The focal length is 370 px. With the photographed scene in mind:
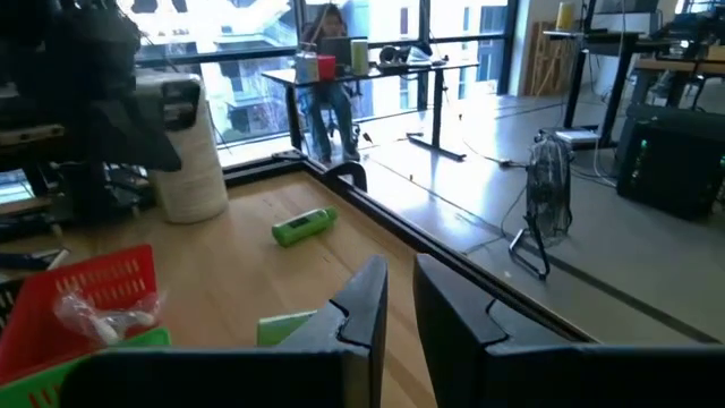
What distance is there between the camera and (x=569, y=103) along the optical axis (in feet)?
11.230

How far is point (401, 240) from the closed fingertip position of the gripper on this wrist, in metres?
0.408

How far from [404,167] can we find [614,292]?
71.69 inches

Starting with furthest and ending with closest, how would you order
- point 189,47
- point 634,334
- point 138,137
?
point 189,47 → point 634,334 → point 138,137

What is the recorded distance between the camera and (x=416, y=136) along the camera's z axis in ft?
12.186

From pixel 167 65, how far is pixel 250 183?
2815 mm

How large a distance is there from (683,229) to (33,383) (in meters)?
2.726

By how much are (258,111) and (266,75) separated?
828 mm

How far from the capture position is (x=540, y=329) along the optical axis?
63mm

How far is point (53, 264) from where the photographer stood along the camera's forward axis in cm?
46.3

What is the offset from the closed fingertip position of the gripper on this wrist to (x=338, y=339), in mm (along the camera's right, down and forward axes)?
(-16, 4, -50)

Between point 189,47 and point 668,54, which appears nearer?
point 668,54

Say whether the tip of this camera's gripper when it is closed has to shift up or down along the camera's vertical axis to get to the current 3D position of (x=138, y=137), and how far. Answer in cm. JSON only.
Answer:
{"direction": "up", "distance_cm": 7.6}

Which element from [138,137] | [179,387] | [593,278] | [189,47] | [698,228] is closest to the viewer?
[179,387]

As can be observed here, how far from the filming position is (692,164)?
2.112 metres

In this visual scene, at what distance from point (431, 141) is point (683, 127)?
1971 mm

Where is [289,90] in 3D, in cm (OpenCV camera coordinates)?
(-56.4, -79.4, 255.3)

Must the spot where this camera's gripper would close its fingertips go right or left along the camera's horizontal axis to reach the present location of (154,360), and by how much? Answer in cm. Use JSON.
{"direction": "left", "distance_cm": 3.1}

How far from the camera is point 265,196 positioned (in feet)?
2.165

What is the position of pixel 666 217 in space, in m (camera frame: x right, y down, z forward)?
(1.796, 0.080, 2.200)

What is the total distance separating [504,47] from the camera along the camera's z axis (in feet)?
15.223

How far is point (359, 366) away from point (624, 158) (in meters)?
2.957

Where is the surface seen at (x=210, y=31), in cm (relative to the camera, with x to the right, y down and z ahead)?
(-134.5, -145.0, 305.5)

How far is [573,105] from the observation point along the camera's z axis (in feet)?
11.170

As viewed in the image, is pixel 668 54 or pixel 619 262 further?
pixel 668 54

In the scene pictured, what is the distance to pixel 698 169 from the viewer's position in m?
2.095
